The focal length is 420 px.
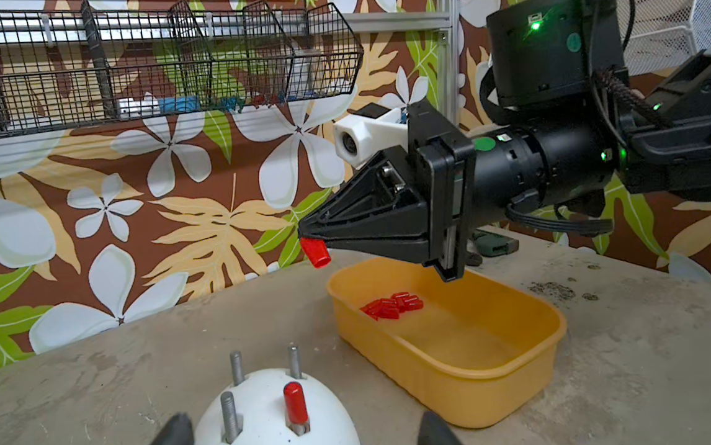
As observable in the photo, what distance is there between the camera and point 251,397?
26.3cm

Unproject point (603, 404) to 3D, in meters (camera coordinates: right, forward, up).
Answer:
(0.224, 0.421, -0.155)

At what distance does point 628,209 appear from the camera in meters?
0.744

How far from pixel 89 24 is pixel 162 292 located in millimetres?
381

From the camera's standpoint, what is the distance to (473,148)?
9.26 inches

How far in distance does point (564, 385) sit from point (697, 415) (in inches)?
3.89

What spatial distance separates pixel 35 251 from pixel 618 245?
91.2 centimetres

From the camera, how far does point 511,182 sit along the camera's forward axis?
0.873 ft

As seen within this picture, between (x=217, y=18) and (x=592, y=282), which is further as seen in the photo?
(x=592, y=282)

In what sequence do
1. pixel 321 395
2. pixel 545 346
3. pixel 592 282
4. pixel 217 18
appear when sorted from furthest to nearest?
1. pixel 592 282
2. pixel 217 18
3. pixel 545 346
4. pixel 321 395

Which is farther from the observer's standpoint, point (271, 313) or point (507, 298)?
point (271, 313)

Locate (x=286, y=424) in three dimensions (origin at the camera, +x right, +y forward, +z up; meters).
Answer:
(-0.042, 0.250, -0.111)

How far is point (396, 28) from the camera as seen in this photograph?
0.806 meters

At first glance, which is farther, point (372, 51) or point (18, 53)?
point (372, 51)

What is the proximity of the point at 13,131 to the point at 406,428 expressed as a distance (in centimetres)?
48.3

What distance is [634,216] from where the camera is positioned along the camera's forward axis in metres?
0.738

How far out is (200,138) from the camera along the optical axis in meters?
0.638

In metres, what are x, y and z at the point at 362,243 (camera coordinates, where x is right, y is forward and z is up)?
(0.003, 0.265, -0.012)

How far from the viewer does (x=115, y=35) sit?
1.685 feet

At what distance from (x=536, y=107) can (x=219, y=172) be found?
0.518 meters

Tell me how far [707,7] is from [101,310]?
862 mm

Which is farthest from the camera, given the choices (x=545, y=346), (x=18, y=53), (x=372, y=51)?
(x=372, y=51)

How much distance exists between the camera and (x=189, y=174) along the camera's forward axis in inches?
25.13
